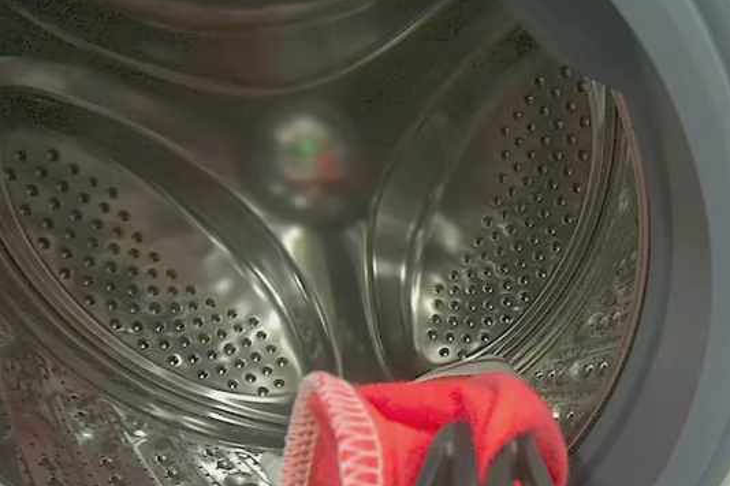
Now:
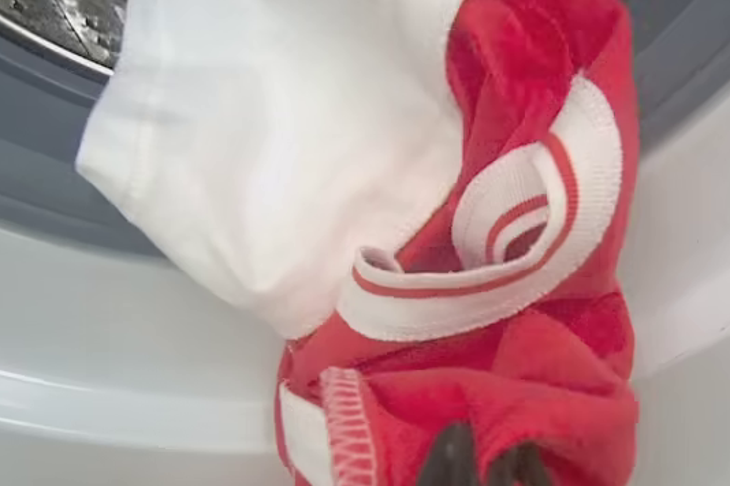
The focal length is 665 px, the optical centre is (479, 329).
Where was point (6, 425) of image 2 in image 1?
out of view
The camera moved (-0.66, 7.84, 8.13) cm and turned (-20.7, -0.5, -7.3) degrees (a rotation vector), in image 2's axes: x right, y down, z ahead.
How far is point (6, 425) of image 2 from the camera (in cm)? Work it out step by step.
Same point in image 1: out of view, so can't triangulate
Depth: about 24.8 cm
